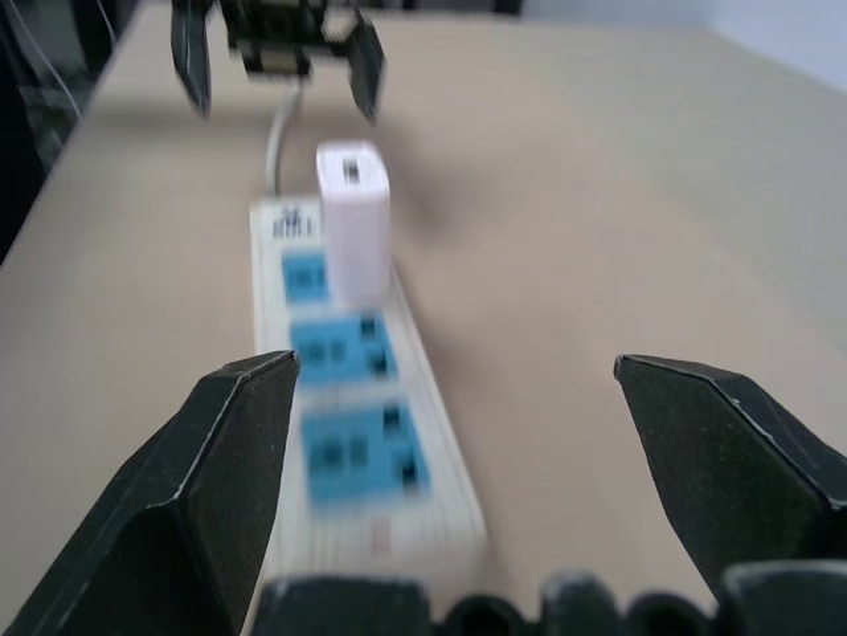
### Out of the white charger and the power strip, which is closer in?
the power strip

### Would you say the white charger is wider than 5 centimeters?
no

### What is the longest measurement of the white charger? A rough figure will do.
about 6 centimeters

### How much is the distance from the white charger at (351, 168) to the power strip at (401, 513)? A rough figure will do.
about 12 centimeters

